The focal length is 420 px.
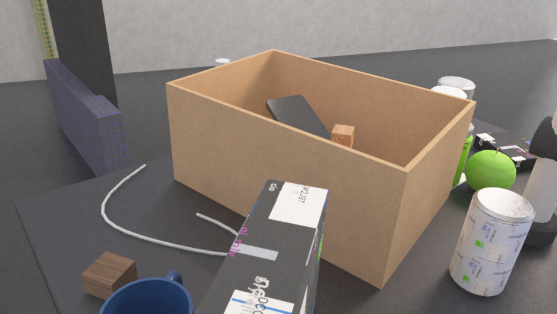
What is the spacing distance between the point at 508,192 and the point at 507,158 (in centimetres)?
21.5

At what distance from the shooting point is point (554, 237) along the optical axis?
60.0 cm

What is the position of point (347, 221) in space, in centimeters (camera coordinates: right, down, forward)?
(8.4, 7.8, 51.5)

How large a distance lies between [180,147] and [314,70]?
278mm

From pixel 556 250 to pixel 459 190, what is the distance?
0.168 meters

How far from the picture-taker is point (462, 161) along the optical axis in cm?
70.3

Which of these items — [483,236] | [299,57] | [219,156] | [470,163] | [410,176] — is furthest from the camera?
[299,57]

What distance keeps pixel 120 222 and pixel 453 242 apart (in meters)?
0.479

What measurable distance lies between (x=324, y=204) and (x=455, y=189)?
42.9 cm

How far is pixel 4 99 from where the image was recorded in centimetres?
247.8

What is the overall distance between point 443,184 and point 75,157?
5.812 ft

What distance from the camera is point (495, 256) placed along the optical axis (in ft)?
1.591

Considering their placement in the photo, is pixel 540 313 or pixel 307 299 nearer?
pixel 307 299

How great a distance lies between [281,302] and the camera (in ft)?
0.947

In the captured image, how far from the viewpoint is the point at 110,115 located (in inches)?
61.06

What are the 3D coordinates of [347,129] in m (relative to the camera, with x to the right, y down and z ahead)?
(0.100, -0.040, 0.618)

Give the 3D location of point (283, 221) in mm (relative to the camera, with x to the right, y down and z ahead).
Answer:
(4, 55, 365)

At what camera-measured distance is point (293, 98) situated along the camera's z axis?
27.46 inches

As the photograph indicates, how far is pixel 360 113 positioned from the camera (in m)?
0.742

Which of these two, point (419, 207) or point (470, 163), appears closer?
point (419, 207)

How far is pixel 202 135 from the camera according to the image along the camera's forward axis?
624mm

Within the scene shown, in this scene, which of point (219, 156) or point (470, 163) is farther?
point (470, 163)

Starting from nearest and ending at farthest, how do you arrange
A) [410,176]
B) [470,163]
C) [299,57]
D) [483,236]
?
[410,176] < [483,236] < [470,163] < [299,57]
